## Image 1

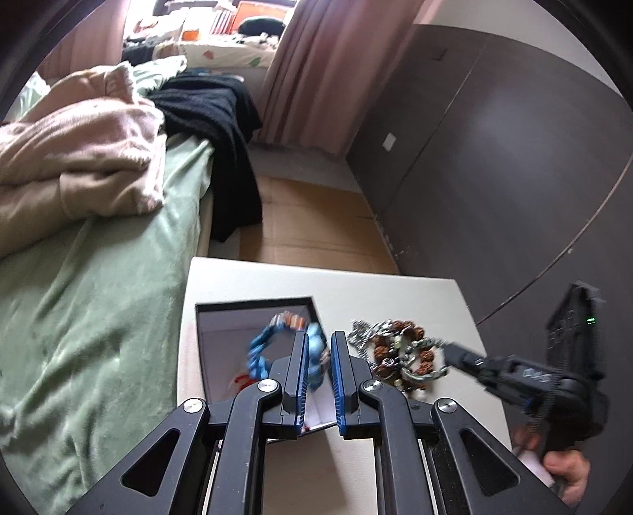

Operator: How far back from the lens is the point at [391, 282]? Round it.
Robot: 0.35 m from the camera.
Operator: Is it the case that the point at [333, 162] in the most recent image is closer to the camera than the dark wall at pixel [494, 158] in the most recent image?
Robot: no
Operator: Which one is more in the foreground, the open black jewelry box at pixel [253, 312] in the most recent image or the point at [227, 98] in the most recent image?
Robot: The open black jewelry box at pixel [253, 312] in the most recent image is in front.
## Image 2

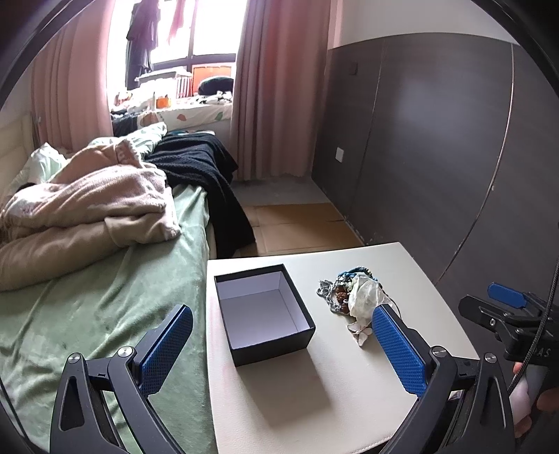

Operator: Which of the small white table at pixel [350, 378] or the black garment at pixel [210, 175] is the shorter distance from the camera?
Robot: The nearer one is the small white table.
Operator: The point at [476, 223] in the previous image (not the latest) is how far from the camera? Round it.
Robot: Somewhere near 0.68 m.
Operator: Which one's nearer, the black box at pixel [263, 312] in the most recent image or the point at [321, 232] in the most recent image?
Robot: The nearer one is the black box at pixel [263, 312] in the most recent image.
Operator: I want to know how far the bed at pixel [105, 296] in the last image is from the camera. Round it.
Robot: 0.27 m.
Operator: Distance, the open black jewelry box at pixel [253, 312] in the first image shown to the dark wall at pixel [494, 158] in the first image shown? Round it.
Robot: roughly 0.86 m
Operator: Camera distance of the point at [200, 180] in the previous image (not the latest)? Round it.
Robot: Depth: 0.38 m.
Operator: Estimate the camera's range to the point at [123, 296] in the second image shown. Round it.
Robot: Roughly 0.29 m.
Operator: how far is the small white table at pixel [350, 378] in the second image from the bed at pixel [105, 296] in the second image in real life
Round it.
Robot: Around 0.41 m.
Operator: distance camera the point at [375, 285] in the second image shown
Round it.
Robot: Estimated at 0.29 m.
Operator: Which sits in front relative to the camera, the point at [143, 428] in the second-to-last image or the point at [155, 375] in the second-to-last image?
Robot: It looks like the point at [143, 428] in the second-to-last image is nearer.
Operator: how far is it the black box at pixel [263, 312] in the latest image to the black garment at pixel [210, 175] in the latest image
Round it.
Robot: Around 0.54 m, point to point.
